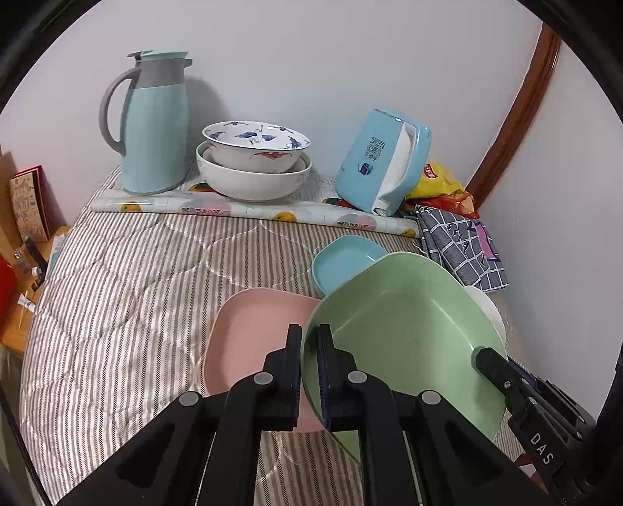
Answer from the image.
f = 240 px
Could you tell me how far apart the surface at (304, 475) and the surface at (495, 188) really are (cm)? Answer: 84.9 cm
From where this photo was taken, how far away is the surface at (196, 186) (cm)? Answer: 37.3 cm
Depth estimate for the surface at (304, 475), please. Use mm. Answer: 163 mm
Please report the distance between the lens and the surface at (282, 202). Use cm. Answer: 38.3 cm
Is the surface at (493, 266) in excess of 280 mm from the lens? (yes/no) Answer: yes
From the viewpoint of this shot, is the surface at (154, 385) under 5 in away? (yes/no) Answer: no
